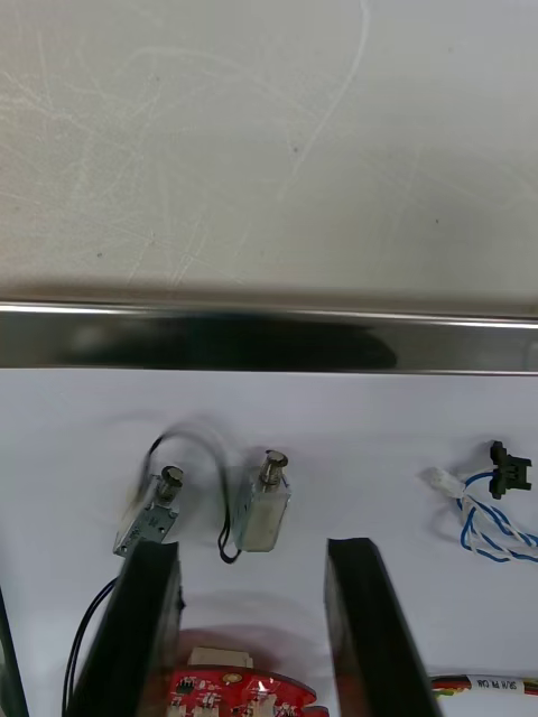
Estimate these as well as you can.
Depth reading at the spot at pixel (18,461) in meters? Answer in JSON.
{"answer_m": 0.113}

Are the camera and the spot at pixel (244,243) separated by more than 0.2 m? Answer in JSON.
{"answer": false}

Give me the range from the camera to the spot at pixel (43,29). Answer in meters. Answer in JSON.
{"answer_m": 0.082}

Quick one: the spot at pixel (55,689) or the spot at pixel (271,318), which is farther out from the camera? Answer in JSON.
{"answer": "spot at pixel (55,689)"}

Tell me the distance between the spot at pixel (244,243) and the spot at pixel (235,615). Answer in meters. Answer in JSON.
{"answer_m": 0.123}

